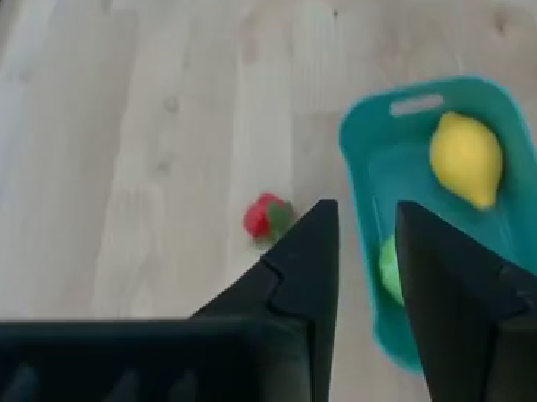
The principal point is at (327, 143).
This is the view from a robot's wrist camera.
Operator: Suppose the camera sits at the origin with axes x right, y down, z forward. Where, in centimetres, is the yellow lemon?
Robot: 8.1, 0.0, 28.0
